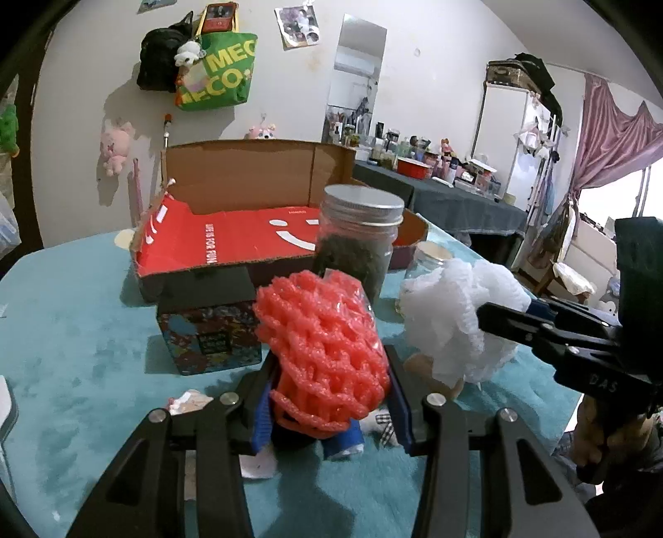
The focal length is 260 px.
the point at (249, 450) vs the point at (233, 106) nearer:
The point at (249, 450)
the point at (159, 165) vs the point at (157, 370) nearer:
The point at (157, 370)
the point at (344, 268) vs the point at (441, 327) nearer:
The point at (441, 327)
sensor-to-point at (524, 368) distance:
21.1 cm
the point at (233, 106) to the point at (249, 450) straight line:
132.8 cm
